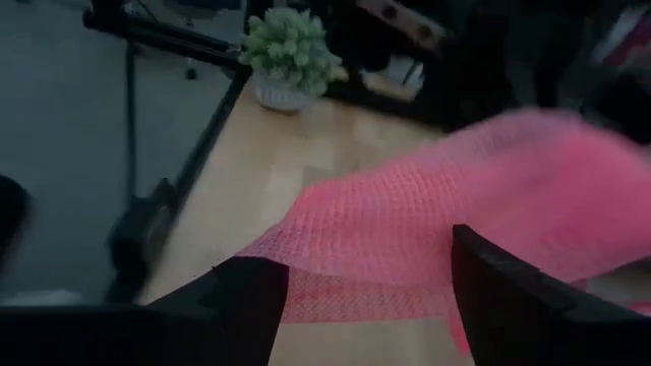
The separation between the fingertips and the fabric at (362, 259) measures 0.8 centimetres.
